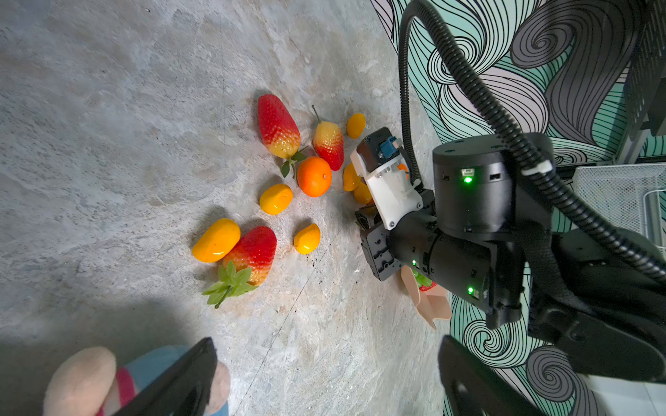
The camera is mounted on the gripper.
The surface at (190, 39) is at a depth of 7.7 in.
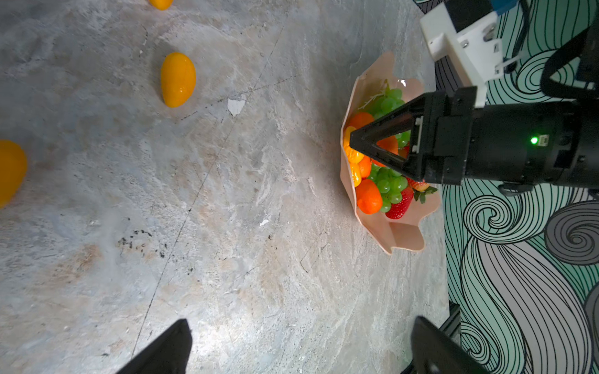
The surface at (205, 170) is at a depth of 8.1 in.
